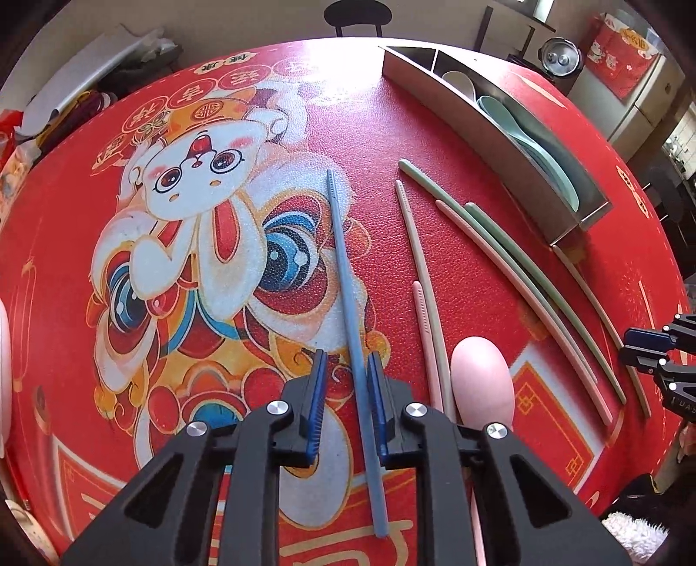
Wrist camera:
- Next, the distance between the blue chopstick at [348, 278] and the pink spoon at [481, 378]. Measure in inches. Round it.
= 3
- i need the depth for point [221, 159]
Measure in inches. Round it.
= 7
- Point [201, 366] from point [553, 401], distance (inches)? Round it.
= 8
- Could you tell me how far apart point [295, 112] and point [566, 367] really are (inches)? Round it.
= 12
- How far off is the blue chopstick at [348, 278] from whoever took this picture (inches)? Round it.
= 6
- Does the pink spoon at [481, 378] fall at a range of less than 3 in from the camera? True or false?
= False.
